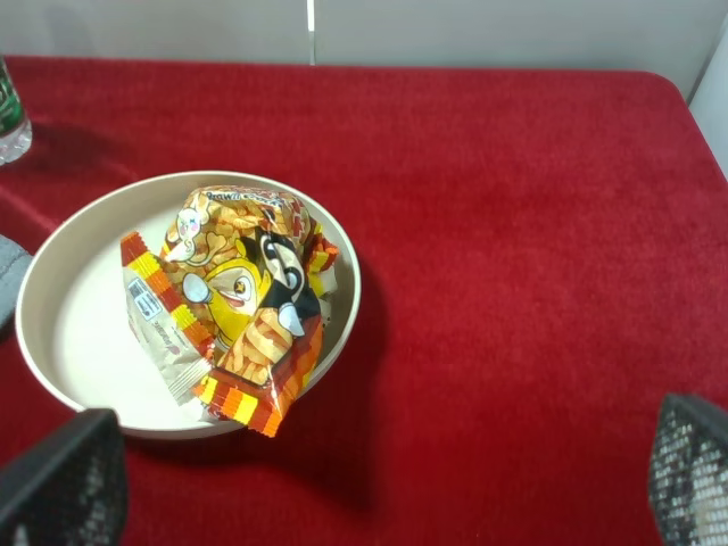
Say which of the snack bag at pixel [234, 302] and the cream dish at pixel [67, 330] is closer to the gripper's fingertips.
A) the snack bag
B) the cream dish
A) the snack bag

